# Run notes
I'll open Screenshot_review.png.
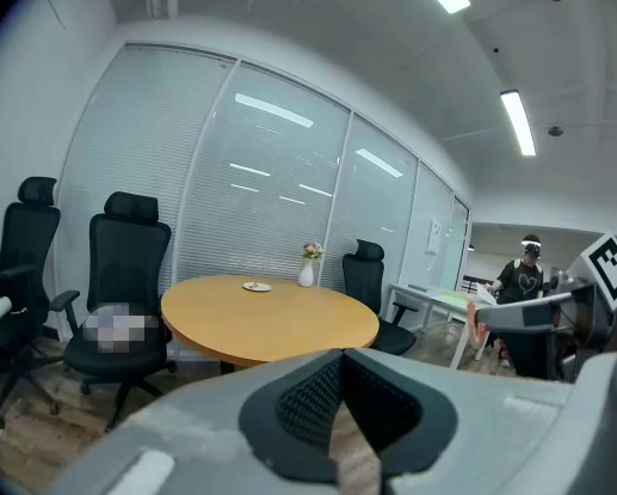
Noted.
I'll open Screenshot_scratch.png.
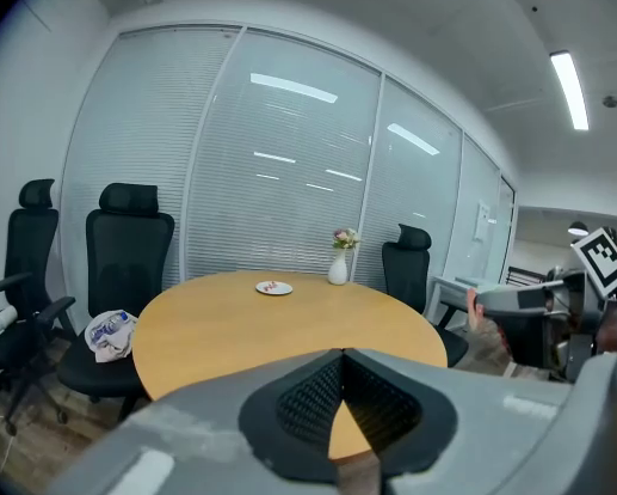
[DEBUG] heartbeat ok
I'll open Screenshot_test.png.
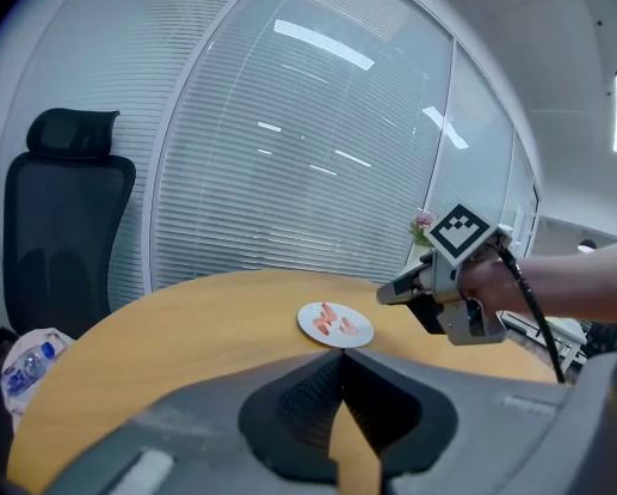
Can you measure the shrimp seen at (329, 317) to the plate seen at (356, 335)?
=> 0.2 feet
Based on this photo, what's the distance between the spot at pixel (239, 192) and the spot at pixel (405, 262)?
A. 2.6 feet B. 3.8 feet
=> A
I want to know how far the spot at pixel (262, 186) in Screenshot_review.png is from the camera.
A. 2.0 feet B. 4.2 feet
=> B
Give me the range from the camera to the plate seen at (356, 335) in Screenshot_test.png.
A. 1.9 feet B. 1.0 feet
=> B
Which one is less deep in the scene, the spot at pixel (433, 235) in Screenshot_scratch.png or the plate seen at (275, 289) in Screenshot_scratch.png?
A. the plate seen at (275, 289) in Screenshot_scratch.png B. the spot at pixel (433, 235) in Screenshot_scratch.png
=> A
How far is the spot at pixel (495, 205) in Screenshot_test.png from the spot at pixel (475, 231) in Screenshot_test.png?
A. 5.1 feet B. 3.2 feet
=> A
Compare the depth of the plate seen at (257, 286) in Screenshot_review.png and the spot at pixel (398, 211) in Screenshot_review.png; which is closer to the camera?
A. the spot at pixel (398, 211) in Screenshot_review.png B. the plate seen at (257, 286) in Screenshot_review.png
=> B
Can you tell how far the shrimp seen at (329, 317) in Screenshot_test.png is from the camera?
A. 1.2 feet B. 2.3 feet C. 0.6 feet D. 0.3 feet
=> A
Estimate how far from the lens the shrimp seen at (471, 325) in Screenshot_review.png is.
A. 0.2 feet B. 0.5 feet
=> B
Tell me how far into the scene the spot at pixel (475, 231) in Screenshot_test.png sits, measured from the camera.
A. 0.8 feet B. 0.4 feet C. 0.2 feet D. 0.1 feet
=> B
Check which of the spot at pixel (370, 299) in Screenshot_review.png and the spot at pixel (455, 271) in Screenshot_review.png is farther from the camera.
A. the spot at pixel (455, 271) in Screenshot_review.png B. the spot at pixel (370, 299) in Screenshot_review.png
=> A
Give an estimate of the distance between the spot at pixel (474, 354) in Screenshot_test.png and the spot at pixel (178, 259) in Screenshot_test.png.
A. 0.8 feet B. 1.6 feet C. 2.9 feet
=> C
